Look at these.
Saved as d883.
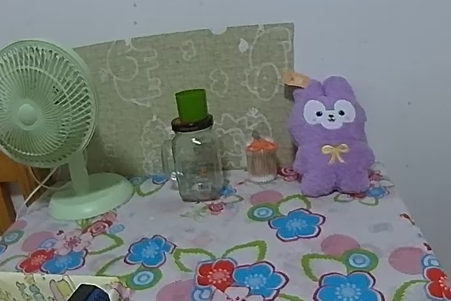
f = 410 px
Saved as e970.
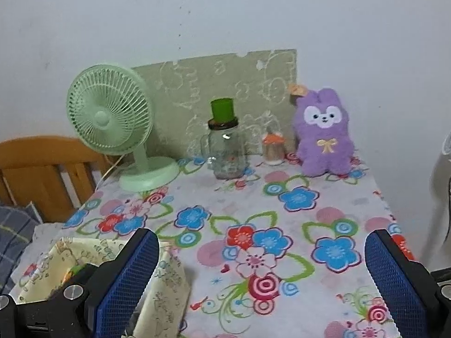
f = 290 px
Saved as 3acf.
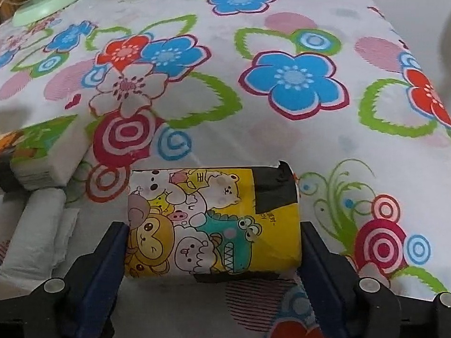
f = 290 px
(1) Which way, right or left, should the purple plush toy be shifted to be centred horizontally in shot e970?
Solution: left
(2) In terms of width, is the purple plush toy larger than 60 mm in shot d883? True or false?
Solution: true
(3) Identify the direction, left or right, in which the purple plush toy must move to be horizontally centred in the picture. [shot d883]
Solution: left
